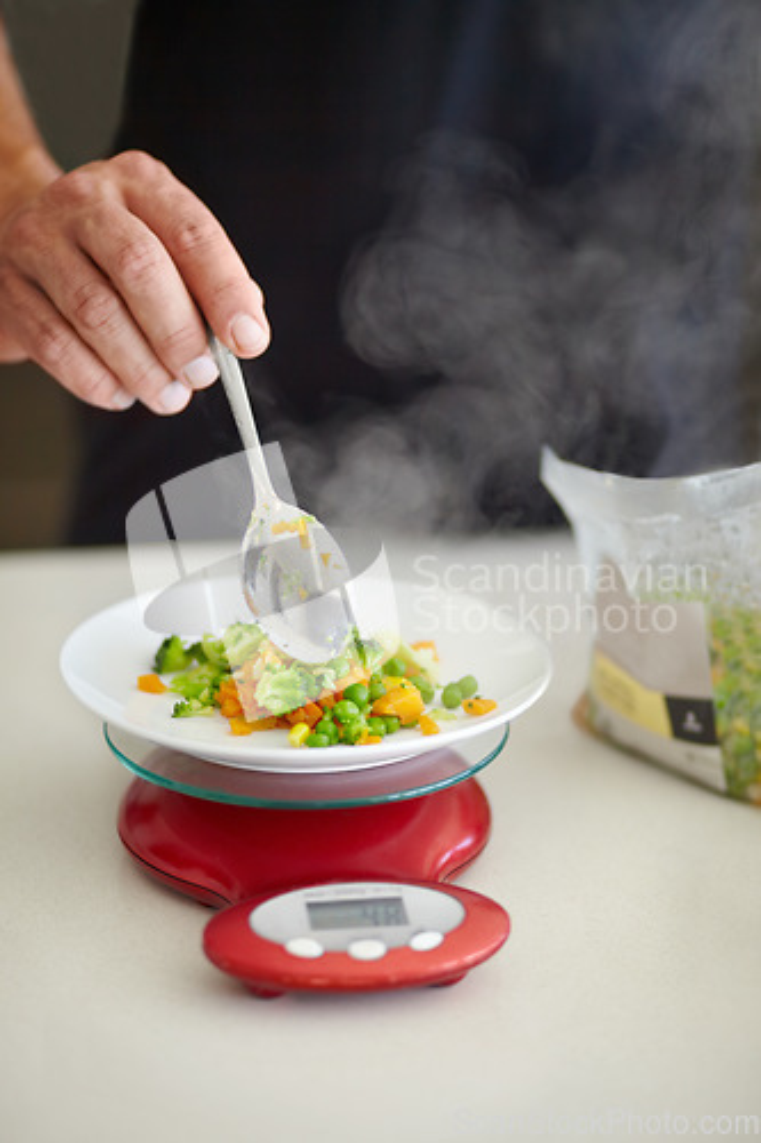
Distance of the red kitchen scale near 321,862 from the lens (inches)?
=> 31.7
Depth of the scale base near 298,842 from the viewer (inches)?
=> 31.9
Estimate depth: pixel 119,622. In inches, please.
=> 36.5
Estimate the distance that separates pixel 609,926 and the scale base near 298,842. In inches, please.
=> 5.7
Between pixel 119,622 and the red kitchen scale near 321,862, what's the distance (inches)?
=> 7.6
Compute the depth of pixel 693,648 in camera coordinates. In inches, please.
=> 35.2
